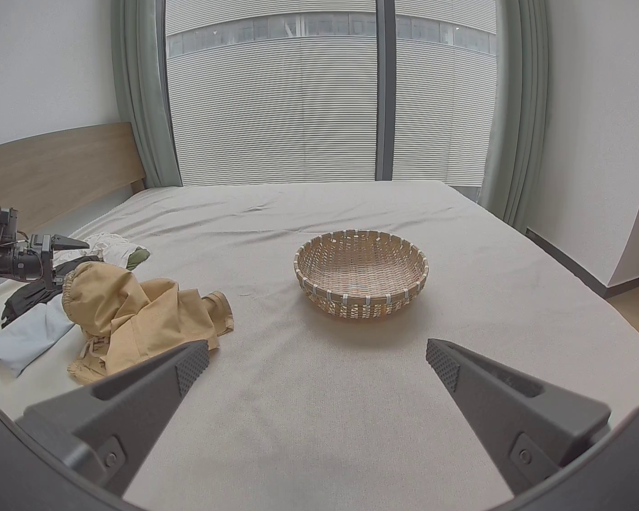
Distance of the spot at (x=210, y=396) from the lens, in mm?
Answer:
Roughly 316 millimeters
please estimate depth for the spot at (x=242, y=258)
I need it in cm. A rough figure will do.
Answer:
Roughly 64 centimeters
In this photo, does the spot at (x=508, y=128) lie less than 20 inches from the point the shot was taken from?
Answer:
No
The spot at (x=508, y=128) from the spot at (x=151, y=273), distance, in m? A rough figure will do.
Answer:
Roughly 1.86 meters
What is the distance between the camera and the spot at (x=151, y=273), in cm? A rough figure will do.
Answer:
Roughly 58 centimeters
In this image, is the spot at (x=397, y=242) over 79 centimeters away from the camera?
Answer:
No
